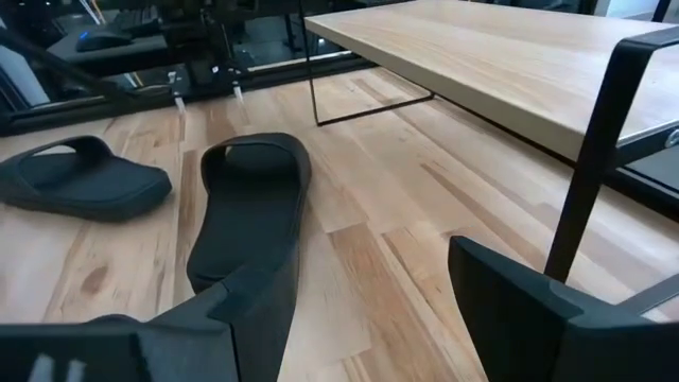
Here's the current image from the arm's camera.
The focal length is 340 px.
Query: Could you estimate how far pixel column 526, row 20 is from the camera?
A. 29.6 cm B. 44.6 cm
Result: A. 29.6 cm
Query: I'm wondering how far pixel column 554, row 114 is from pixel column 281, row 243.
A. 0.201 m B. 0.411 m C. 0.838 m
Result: A. 0.201 m
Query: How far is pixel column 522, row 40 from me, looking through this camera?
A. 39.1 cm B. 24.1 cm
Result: B. 24.1 cm
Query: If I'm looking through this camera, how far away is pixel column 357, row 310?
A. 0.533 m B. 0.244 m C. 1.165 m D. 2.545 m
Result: B. 0.244 m
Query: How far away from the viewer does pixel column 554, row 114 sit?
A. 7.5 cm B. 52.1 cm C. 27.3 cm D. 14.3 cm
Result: D. 14.3 cm
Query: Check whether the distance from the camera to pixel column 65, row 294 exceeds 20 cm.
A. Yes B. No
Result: A. Yes
